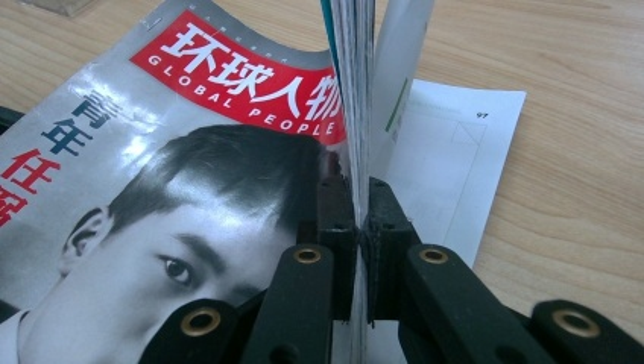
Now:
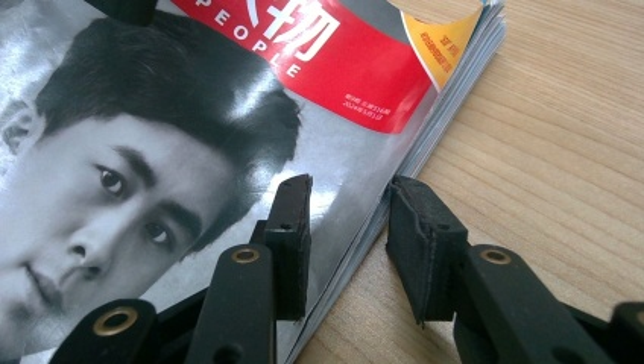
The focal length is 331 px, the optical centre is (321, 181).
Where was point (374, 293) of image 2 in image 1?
hidden
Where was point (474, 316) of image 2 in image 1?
on the gripper
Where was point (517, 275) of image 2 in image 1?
on the gripper
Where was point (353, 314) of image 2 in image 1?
hidden
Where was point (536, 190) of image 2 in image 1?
hidden
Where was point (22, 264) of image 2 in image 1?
out of view
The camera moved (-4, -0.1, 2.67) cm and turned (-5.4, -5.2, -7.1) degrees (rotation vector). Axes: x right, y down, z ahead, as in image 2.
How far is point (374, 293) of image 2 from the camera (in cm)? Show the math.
Match in image 1: hidden, so can't triangulate
Depth ~ 10.4 cm
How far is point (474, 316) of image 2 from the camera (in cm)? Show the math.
Match in image 1: it moves with the camera, so can't triangulate
Depth ~ 6.5 cm
